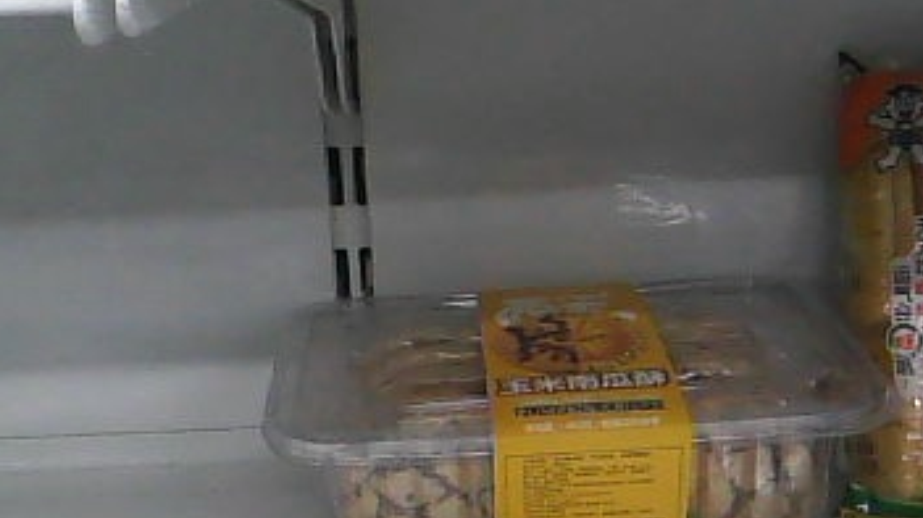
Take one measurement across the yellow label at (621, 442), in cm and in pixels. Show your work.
Real size ≈ 7.1 cm
Edges: (495, 451), (694, 437)
Size in the image = √((694 − 495)² + (451 − 437)²) = 199 px
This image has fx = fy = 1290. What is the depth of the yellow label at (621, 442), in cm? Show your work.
Distance from the camera = focal length × real size / size in the image = 1290 × 7.1 / 199 = 46.0 cm
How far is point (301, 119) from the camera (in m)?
0.571
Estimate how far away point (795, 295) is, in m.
0.579
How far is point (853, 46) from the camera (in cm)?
56.0
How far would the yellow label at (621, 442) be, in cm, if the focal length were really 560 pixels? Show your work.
Distance from the camera = focal length × real size / size in the image = 560 × 7.1 / 199 = 20.0 cm
